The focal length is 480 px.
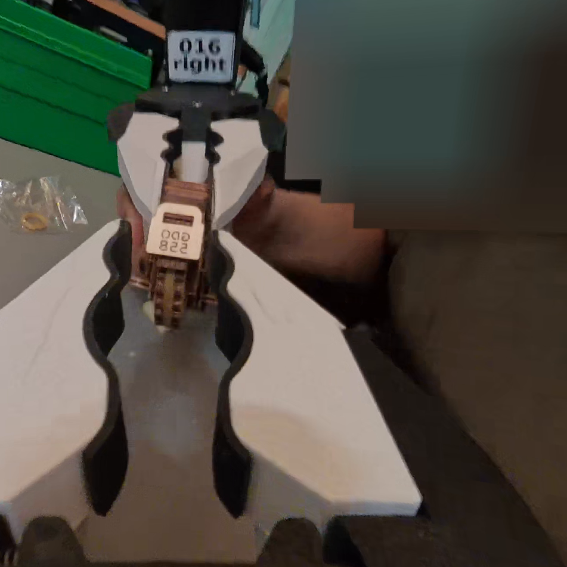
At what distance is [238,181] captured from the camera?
0.193m

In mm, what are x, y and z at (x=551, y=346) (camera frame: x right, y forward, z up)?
(108, 235, -27)

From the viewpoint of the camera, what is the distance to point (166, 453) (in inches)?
9.31

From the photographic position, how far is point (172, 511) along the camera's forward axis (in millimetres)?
213

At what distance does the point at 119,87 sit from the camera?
1.433 feet

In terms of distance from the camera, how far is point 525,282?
0.260 m

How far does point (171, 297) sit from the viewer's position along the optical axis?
14.7 centimetres

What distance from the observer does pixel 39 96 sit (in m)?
0.413

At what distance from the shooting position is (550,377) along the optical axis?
0.229m

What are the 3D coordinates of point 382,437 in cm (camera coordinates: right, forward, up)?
(1.3, 7.8, -2.3)

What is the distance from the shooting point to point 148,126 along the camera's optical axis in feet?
0.734

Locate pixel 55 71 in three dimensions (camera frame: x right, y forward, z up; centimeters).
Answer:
(-21.2, 40.6, 19.7)
